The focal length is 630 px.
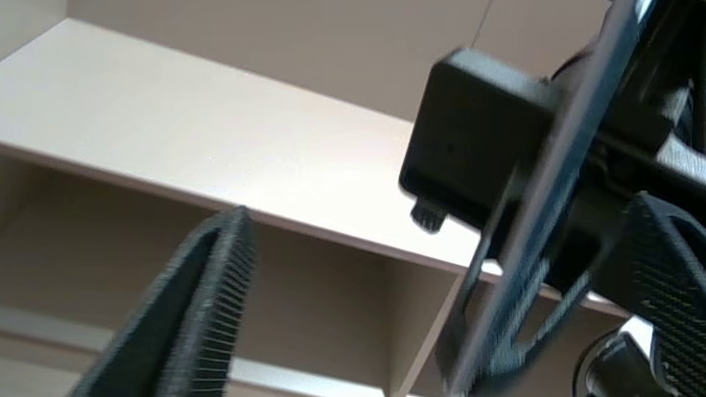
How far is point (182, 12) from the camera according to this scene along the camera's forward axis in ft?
3.69

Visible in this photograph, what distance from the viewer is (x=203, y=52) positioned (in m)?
1.16

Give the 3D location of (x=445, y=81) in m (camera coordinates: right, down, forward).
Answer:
(0.035, -0.044, 0.238)

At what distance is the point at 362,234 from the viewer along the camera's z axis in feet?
2.81

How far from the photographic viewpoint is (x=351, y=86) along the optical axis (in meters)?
1.15

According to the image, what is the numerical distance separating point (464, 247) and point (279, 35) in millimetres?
510

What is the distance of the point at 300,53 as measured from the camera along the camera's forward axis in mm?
1133

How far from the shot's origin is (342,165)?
1004mm

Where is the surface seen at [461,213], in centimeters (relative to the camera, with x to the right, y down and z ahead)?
(4.3, 0.6, 24.8)

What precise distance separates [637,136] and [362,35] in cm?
93.4

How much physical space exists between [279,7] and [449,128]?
919 millimetres

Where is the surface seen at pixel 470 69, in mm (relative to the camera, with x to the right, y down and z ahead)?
(43, -47, 234)

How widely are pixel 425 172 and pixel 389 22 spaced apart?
2.896 ft

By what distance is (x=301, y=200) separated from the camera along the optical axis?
903 millimetres

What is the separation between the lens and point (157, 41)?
115.4 centimetres

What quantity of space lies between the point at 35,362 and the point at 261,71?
2.054ft

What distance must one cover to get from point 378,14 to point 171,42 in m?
0.37

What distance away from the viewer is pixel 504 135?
23.3 centimetres
